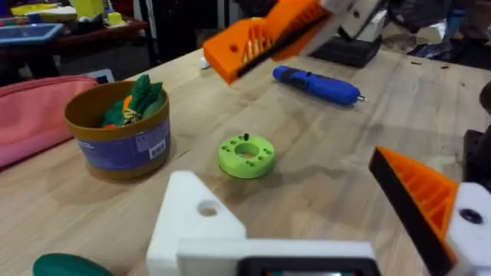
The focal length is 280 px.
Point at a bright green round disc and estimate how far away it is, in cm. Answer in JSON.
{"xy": [246, 150], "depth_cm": 45.2}
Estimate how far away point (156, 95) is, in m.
0.392
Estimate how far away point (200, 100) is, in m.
0.605
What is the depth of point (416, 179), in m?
0.137
